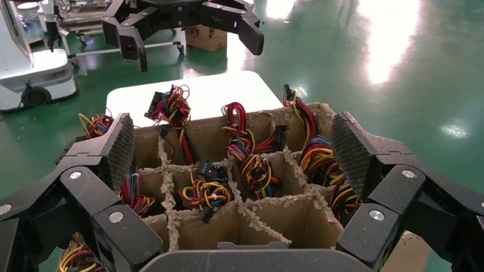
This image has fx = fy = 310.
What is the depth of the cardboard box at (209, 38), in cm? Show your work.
True size ≈ 41.8 cm
Opposite edges: (185, 33), (226, 43)
Size in the image = √((226 - 185)² + (43 - 33)²) = 42 px
Distance = focal length × true size / size in the image = 310 × 41.8 / 42 = 308.5 cm
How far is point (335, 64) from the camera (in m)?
2.836
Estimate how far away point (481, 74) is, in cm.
260.1
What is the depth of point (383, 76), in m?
2.614
